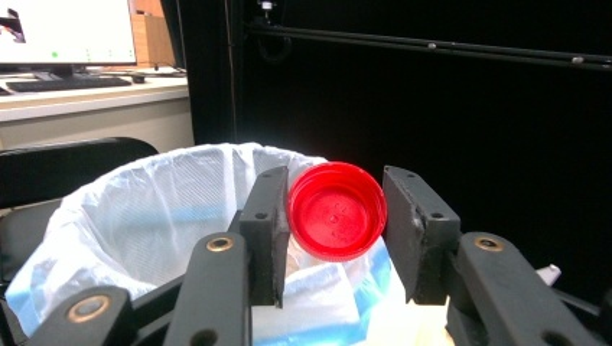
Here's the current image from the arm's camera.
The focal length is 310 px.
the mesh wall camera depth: Can't see any mesh wall.
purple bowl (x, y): Not found.
can see the red bottle cap: Yes.
distance between the lit monitor located at (68, 33) and the spot at pixel (172, 139): 0.651 meters.
